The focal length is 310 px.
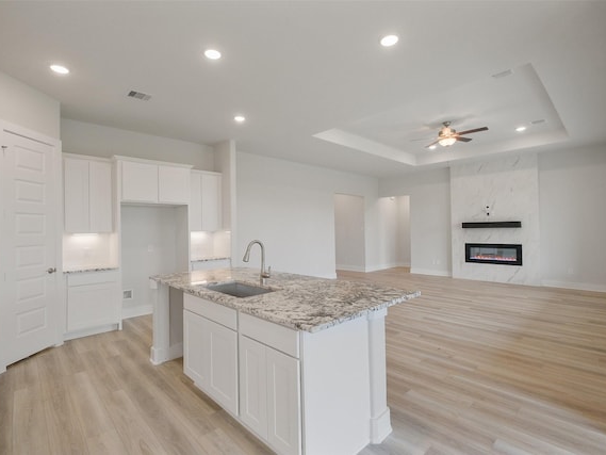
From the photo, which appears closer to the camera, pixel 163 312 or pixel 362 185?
pixel 163 312

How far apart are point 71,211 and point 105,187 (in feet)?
1.71

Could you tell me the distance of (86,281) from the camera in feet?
12.8

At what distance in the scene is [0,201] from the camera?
9.71ft

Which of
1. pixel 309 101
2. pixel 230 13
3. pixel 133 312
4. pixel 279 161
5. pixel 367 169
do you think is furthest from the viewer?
pixel 367 169

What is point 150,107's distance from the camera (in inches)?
153

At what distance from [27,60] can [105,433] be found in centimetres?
322

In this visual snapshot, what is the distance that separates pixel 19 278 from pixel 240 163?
3956mm

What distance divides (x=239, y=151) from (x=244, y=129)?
4.55 feet

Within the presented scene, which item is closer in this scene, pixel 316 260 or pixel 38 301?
pixel 38 301

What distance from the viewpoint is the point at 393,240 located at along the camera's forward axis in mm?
10647

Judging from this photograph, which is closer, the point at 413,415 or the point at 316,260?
the point at 413,415

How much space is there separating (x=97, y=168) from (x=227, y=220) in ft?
6.58

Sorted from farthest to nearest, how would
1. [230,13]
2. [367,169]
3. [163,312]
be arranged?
[367,169] → [163,312] → [230,13]

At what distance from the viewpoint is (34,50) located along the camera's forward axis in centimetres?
263

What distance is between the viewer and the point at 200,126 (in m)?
4.63

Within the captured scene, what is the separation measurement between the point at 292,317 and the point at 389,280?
655 centimetres

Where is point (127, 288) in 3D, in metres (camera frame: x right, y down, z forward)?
(-2.71, 0.93, 4.74)

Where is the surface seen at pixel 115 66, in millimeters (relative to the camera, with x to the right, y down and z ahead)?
(-1780, -1525, 2916)

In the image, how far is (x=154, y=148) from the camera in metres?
5.00

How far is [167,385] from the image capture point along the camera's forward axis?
2686 millimetres

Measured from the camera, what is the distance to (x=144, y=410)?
2311 mm

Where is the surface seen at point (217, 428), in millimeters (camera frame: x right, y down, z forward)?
(-578, 1358, 2099)
